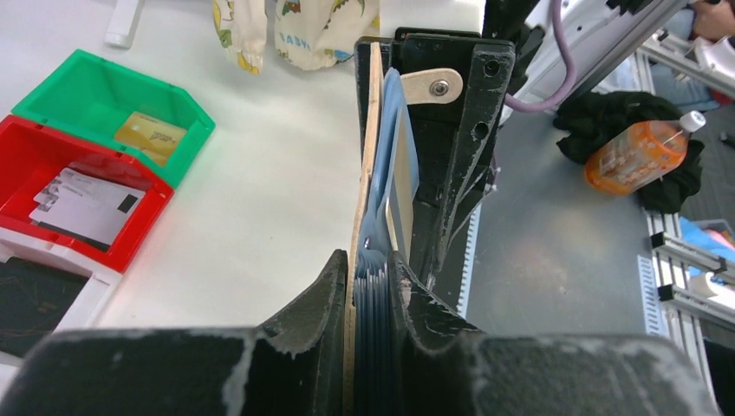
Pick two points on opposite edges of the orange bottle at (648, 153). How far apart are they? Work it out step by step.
Real size ≈ 10.6 cm
Edge pixels: (632, 126), (661, 175)
Size in the image = √((661 - 632)² + (175 - 126)²) = 57 px
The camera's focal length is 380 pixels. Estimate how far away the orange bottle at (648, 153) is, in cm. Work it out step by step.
Distance from the camera = focal length × real size / size in the image = 380 × 10.6 / 57 = 70.7 cm
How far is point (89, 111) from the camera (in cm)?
52.5
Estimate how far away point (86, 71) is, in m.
0.491
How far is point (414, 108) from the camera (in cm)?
22.0
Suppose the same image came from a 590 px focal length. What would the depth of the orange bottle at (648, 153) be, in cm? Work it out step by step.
Distance from the camera = focal length × real size / size in the image = 590 × 10.6 / 57 = 109.7 cm
